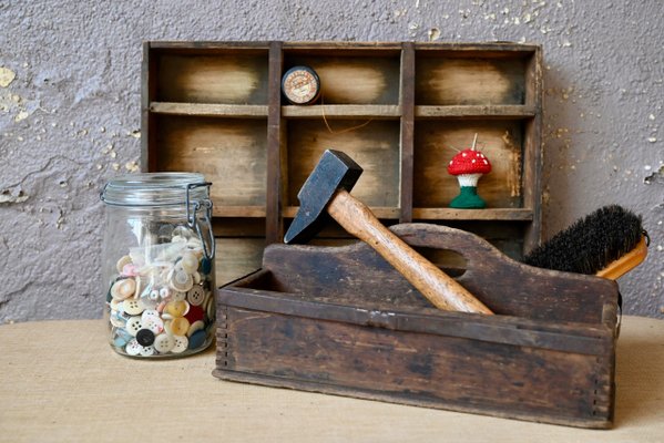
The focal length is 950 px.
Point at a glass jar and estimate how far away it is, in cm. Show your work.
Location: (159, 264)
Endpoints: (156, 173), (161, 357)
Size in the image = √((161 − 156)² + (357 − 173)²) = 184 px
True size ≈ 17.9 cm
Distance = focal length × true size ÷ size in the image = 950 × 17.9 ÷ 184 = 92.4 cm
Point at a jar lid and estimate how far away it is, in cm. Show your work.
Location: (155, 189)
Endpoints: (101, 192), (208, 186)
Size in the image = √((208 − 101)² + (192 − 186)²) = 107 px
True size ≈ 10.6 cm
Distance = focal length × true size ÷ size in the image = 950 × 10.6 ÷ 107 = 94.1 cm
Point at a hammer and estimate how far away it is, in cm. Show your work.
Location: (370, 232)
Endpoints: (306, 181), (490, 313)
Size in the image = √((490 − 306)² + (313 − 181)²) = 226 px
True size ≈ 21.7 cm
Distance = focal length × true size ÷ size in the image = 950 × 21.7 ÷ 226 = 91.2 cm
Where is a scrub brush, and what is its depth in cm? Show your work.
Location: (595, 245)
Endpoints: (523, 261), (646, 234)
Size in the image = √((646 − 523)² + (261 − 234)²) = 126 px
True size ≈ 11.8 cm
Distance = focal length × true size ÷ size in the image = 950 × 11.8 ÷ 126 = 89.0 cm
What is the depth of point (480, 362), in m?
0.788
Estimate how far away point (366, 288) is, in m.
0.913
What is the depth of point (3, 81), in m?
1.103
